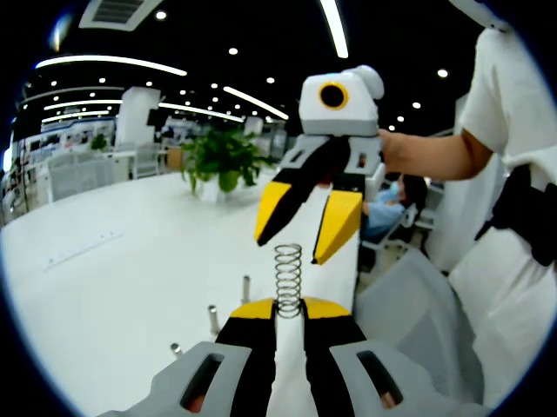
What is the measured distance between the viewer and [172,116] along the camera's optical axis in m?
4.470

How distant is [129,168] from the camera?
81.08 inches

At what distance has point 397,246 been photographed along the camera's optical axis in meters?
2.335

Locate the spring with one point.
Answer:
(287, 276)

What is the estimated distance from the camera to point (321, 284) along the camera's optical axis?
14.32 inches

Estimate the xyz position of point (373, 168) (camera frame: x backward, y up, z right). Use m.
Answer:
(-0.123, 0.033, 0.065)

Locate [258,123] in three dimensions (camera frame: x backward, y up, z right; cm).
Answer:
(-526.7, 276.6, -84.7)

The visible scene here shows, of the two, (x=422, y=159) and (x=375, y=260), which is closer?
(x=422, y=159)

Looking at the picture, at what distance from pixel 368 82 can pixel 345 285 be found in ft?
1.227

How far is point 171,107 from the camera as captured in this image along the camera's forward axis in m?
4.468

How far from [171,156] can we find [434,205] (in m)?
5.019

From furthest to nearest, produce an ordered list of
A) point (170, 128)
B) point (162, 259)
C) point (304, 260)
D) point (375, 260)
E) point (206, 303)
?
point (170, 128) → point (375, 260) → point (304, 260) → point (162, 259) → point (206, 303)

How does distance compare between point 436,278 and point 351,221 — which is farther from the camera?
point 436,278

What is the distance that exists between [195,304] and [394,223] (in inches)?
40.13

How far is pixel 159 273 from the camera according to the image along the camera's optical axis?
0.290 meters

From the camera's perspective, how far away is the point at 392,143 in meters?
0.193

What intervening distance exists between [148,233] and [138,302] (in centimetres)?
24.8

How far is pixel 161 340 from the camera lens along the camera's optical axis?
16.8 cm
